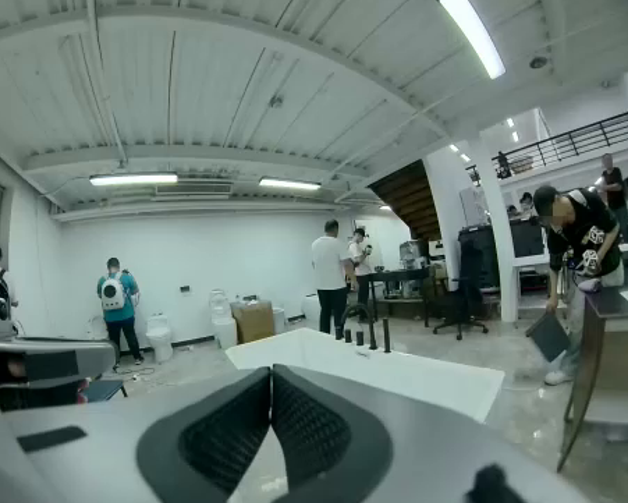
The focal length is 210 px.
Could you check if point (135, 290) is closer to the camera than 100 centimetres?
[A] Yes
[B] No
B
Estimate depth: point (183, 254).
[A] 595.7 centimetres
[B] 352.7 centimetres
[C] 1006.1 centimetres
B
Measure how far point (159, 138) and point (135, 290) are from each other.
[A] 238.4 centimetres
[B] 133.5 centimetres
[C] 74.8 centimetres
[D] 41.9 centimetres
A
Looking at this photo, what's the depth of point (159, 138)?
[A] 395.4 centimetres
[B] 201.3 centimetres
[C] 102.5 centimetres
B
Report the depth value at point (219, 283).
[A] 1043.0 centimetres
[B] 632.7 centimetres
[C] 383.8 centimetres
C
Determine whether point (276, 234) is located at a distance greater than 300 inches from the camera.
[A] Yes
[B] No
B
